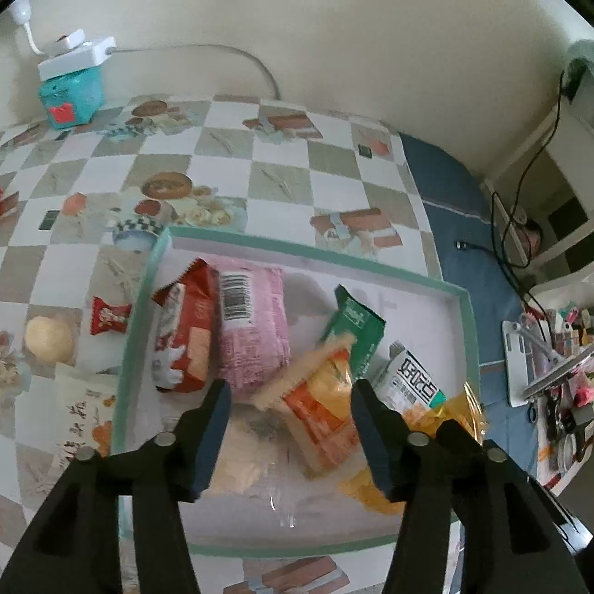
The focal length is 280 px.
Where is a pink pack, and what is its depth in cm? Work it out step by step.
Location: (251, 334)
Edges: (220, 329), (287, 320)
Size in pixels = √((287 - 220)² + (329 - 320)²) = 68 px
Physical size ≈ 4.5 cm
Depth = focal length · physical size / size in pixels = 280 · 4.5 / 68 = 18.5 cm
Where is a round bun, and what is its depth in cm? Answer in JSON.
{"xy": [49, 339], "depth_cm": 14.5}
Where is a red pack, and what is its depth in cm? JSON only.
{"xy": [190, 338], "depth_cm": 15.9}
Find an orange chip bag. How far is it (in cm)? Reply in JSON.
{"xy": [322, 407], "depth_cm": 15.0}
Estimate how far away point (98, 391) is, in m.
0.157
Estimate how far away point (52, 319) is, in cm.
15.8
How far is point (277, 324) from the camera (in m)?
0.184
